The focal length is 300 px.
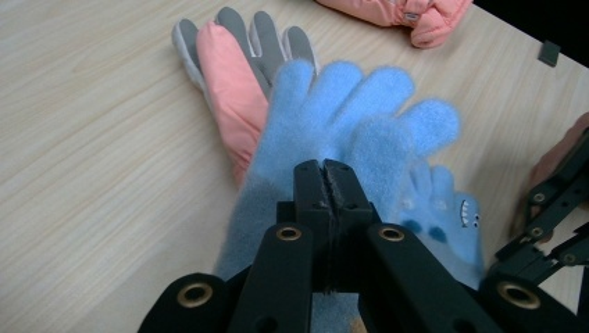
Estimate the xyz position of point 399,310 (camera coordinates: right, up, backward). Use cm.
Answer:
(1.9, -2.6, -5.5)

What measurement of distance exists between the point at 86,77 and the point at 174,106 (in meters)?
0.07

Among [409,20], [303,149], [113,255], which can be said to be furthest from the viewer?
[409,20]

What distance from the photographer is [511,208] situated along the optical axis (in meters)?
0.26

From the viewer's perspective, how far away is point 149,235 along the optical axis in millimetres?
194

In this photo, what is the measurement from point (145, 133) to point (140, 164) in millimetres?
26

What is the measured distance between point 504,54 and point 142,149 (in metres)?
0.41

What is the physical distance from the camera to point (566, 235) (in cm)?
25.2

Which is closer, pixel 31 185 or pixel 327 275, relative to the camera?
pixel 327 275

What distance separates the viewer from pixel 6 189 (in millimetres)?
193

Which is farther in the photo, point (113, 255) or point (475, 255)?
point (475, 255)

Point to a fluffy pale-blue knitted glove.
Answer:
(347, 104)

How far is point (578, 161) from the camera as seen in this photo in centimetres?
18.4

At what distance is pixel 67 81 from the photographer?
237 millimetres

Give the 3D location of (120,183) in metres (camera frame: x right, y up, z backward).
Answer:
(-0.120, -0.012, -0.207)

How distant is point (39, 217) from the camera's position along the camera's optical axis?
7.41 inches

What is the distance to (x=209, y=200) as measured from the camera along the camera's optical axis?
21.2 cm

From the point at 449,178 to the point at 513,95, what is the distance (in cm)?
15.8
